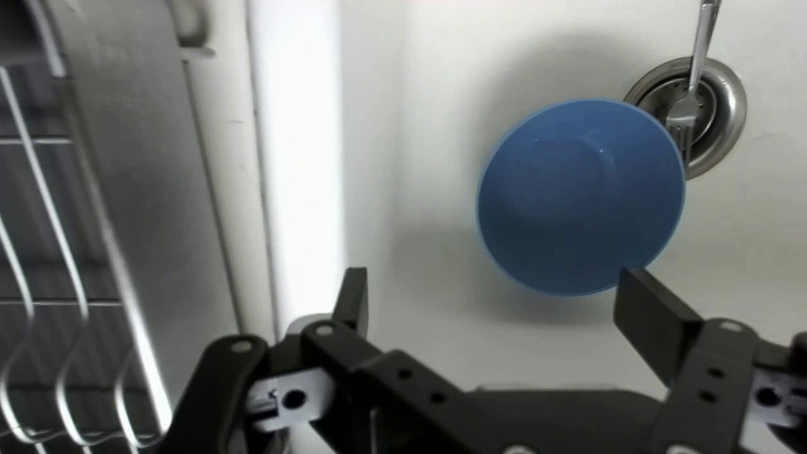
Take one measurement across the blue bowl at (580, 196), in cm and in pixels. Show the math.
Physical size ~ 16.7 cm
Opposite edges: (491, 255), (670, 137)
Size in pixels = sqrt((670 - 491)**2 + (255 - 137)**2) = 214 px
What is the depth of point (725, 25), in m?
0.378
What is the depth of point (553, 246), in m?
0.446
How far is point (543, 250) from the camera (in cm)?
44.2
